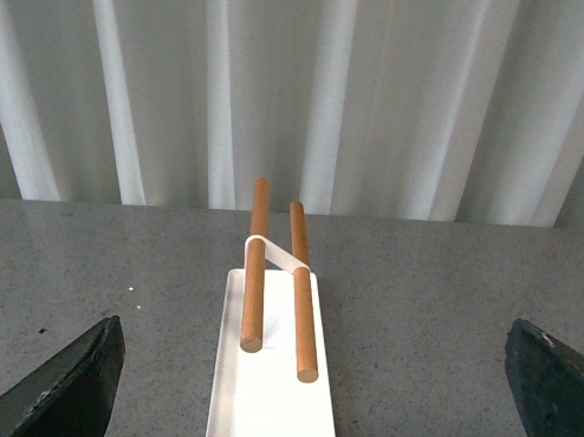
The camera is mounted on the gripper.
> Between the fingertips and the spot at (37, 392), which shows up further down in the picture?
The spot at (37, 392)
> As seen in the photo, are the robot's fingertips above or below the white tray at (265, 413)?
Above
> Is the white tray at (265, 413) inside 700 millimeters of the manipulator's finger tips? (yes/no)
Yes
